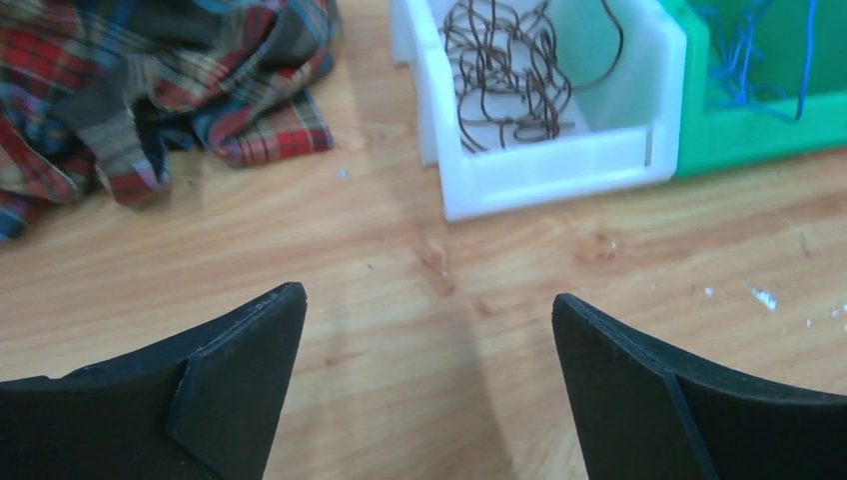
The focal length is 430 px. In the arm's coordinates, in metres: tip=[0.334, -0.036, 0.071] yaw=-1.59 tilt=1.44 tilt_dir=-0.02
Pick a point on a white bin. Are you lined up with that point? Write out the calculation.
White bin: pixel (618, 152)
Where the gripper would land if lowered vertically: (431, 353)
Offset right in the picture ≈ 0.090 m
Offset up in the picture ≈ 0.088 m
Picture right, in the arm's axes = (cos(yaw), sin(yaw)) = (cos(-1.59), sin(-1.59)) = (-0.019, -1.000)
Picture up, in the arm's axes = (-sin(yaw), cos(yaw)) = (1.000, -0.019)
Move = offset right * picture right + offset up * picture up = 0.090 * (-0.019, -1.000) + 0.088 * (1.000, -0.019) = (0.086, -0.092) m
New position = tip + move = (0.334, -0.036) + (0.086, -0.092) = (0.420, -0.128) m
Length of the move = sqrt(0.086^2 + (-0.092)^2) = 0.126 m
Lined up (within 0.02 m)? 0.126 >= 0.02, so no
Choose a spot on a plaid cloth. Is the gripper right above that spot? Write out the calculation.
Plaid cloth: pixel (139, 77)
Where the gripper would land if lowered vertically: (431, 353)
Offset right in the picture ≈ -0.142 m
Offset up in the picture ≈ 0.111 m
Picture right, in the arm's axes = (cos(yaw), sin(yaw)) = (cos(-1.59), sin(-1.59)) = (-0.019, -1.000)
Picture up, in the arm's axes = (-sin(yaw), cos(yaw)) = (1.000, -0.019)
Move = offset right * picture right + offset up * picture up = -0.142 * (-0.019, -1.000) + 0.111 * (1.000, -0.019) = (0.114, 0.140) m
New position = tip + move = (0.334, -0.036) + (0.114, 0.140) = (0.448, 0.104) m
Length of the move = sqrt(0.114^2 + 0.140^2) = 0.181 m
Lined up (within 0.02 m)? 0.181 >= 0.02, so no
